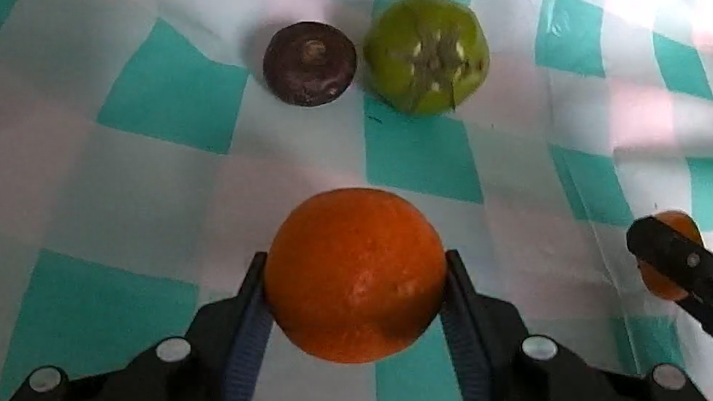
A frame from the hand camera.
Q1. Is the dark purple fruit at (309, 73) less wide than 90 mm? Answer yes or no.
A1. yes

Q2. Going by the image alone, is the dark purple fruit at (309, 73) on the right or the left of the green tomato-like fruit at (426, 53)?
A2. left

